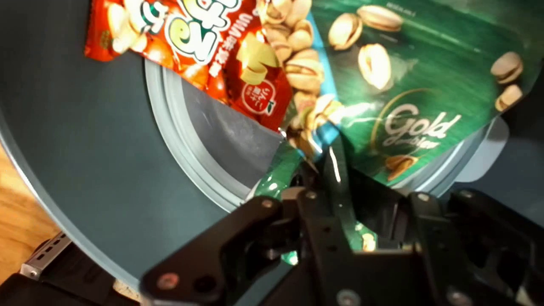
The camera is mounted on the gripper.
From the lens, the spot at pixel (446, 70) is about 132 millimetres away.
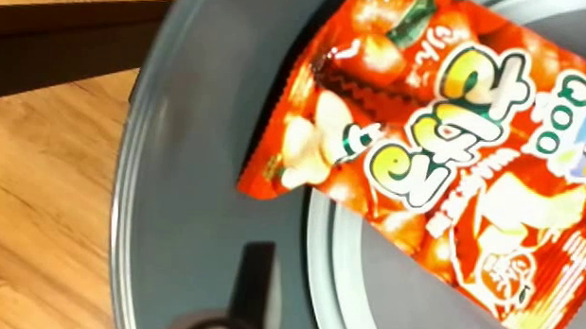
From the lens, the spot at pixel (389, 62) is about 219 millimetres away.
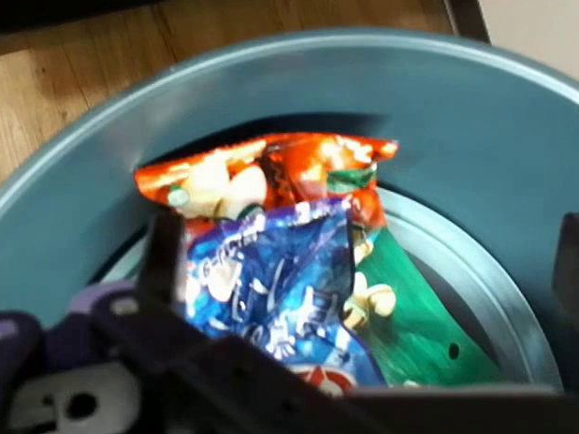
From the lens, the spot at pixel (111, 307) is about 114 millimetres away.
